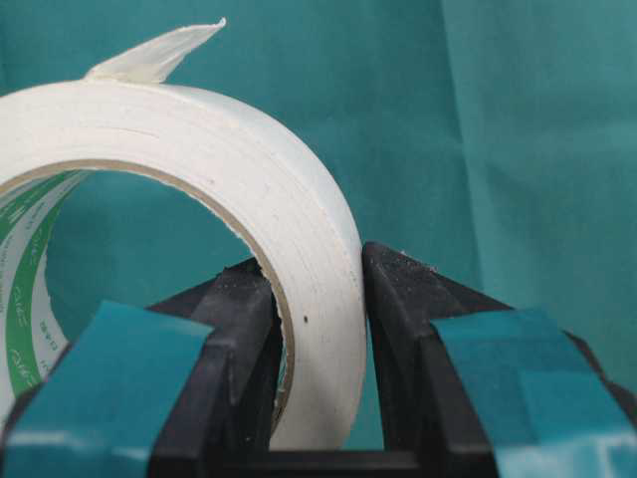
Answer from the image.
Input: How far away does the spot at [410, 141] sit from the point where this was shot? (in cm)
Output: 32.0 cm.
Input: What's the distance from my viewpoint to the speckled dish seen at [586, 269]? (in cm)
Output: I can't spot any speckled dish.
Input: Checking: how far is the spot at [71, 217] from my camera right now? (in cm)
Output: 33.5 cm.
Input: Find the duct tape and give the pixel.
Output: [249, 169]
